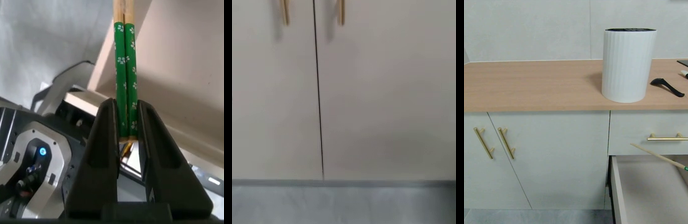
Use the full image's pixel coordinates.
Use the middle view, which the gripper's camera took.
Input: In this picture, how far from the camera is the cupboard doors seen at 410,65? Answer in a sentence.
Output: The cupboard doors seen at 410,65 sit 52.1 cm from the camera.
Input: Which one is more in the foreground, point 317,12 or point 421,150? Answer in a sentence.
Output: Depth-wise, of point 317,12 and point 421,150, the nearer is point 317,12.
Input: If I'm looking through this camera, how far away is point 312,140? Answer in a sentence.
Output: Point 312,140 sits 66.4 cm from the camera.
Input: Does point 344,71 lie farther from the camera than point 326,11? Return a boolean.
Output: True
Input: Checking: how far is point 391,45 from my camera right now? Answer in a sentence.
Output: The depth of point 391,45 is 49.3 cm.
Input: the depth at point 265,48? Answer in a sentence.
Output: The camera sees point 265,48 at a depth of 48.9 cm.
